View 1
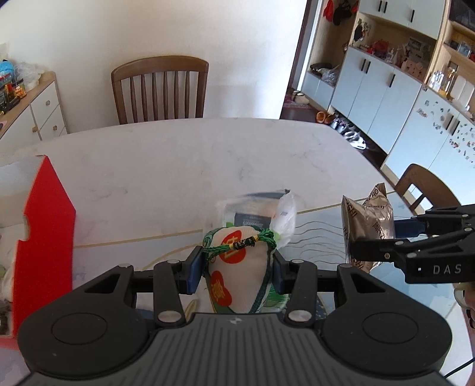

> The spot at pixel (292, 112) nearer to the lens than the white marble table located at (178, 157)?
no
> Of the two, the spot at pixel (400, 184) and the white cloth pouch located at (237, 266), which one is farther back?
That would be the spot at pixel (400, 184).
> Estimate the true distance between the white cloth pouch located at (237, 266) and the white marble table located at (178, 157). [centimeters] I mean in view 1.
It's about 31 centimetres.
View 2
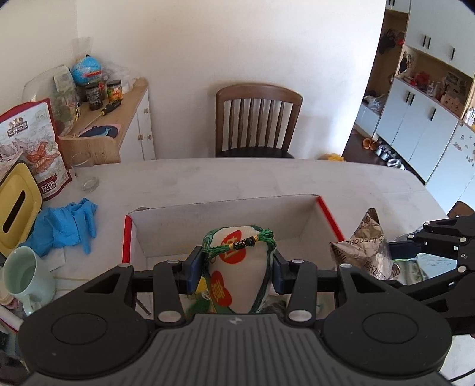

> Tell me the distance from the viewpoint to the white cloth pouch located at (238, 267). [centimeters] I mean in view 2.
It's roughly 12 centimetres from the lens.
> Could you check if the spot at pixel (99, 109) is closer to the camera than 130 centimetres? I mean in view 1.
yes
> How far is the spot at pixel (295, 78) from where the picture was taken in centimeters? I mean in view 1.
Looks like 273 centimetres.
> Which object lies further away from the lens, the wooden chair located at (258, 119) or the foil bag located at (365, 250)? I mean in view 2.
The wooden chair is the farther one.
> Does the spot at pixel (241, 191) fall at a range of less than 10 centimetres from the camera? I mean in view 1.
no
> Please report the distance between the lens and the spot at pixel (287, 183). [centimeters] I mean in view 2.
It's roughly 51 centimetres from the lens.
